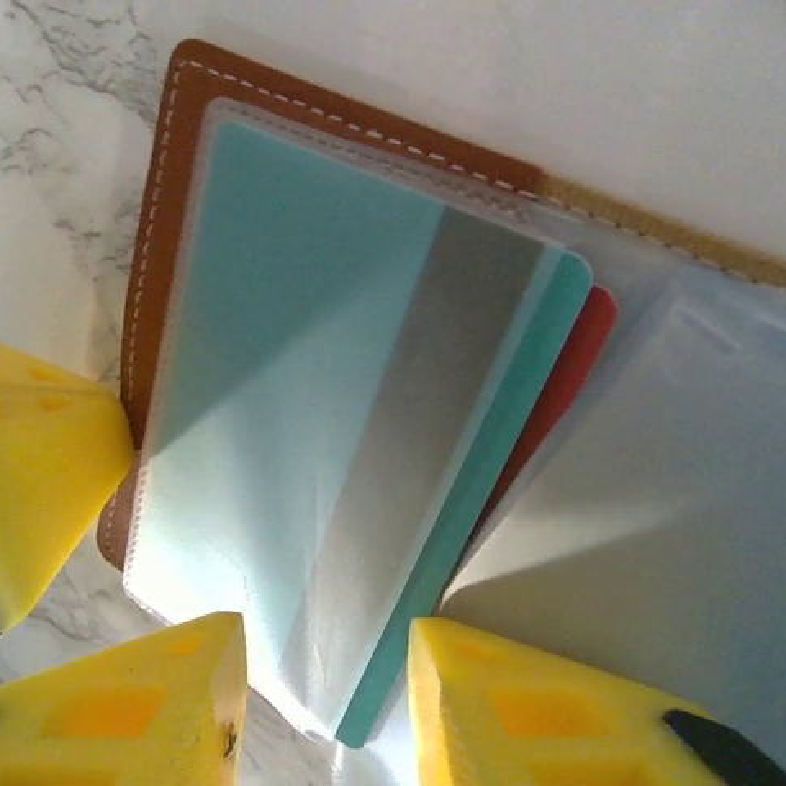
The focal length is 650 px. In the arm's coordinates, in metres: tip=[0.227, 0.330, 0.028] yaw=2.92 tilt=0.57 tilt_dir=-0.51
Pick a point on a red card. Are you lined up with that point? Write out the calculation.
Red card: at (578, 354)
Spot straight below the gripper: (352, 621)
Error right in the picture ≈ 0.028 m
Error up in the picture ≈ 0.044 m
Picture right, in the arm's axes = (cos(yaw), sin(yaw)) = (cos(2.92), sin(2.92)) = (-0.976, 0.220)
Picture up, in the arm's axes = (-sin(yaw), cos(yaw)) = (-0.220, -0.976)
Move = error right × picture right + error up × picture up = 0.028 × (-0.976, 0.220) + 0.044 × (-0.220, -0.976) = (-0.037, -0.037) m
New position = tip + move = (0.227, 0.330) + (-0.037, -0.037) = (0.190, 0.293) m
Length of the move = √((-0.037)² + (-0.037)²) = 0.052 m
Lined up (within 0.02 m)? 0.052 ≥ 0.02, so no
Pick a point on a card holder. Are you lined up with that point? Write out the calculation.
Card holder: at (154, 279)
Spot straight below the gripper: (352, 621)
Error right in the picture ≈ -0.042 m
Error up in the picture ≈ 0.050 m
Picture right, in the arm's axes = (cos(yaw), sin(yaw)) = (cos(2.92), sin(2.92)) = (-0.976, 0.220)
Picture up, in the arm's axes = (-sin(yaw), cos(yaw)) = (-0.220, -0.976)
Move = error right × picture right + error up × picture up = -0.042 × (-0.976, 0.220) + 0.050 × (-0.220, -0.976) = (0.030, -0.058) m
New position = tip + move = (0.227, 0.330) + (0.030, -0.058) = (0.257, 0.272) m
Length of the move = √(0.030² + (-0.058)²) = 0.065 m
Lined up (within 0.02 m)? 0.065 ≥ 0.02, so no
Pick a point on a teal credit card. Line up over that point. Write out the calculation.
Teal credit card: at (469, 475)
Spot straight below the gripper: (352, 621)
Error right in the picture ≈ 0.017 m
Error up in the picture ≈ 0.028 m
Picture right, in the arm's axes = (cos(yaw), sin(yaw)) = (cos(2.92), sin(2.92)) = (-0.976, 0.220)
Picture up, in the arm's axes = (-sin(yaw), cos(yaw)) = (-0.220, -0.976)
Move = error right × picture right + error up × picture up = 0.017 × (-0.976, 0.220) + 0.028 × (-0.220, -0.976) = (-0.023, -0.024) m
New position = tip + move = (0.227, 0.330) + (-0.023, -0.024) = (0.204, 0.306) m
Length of the move = √((-0.023)² + (-0.024)²) = 0.033 m
Lined up before moving (within 0.02 m)? 0.033 ≥ 0.02, so no
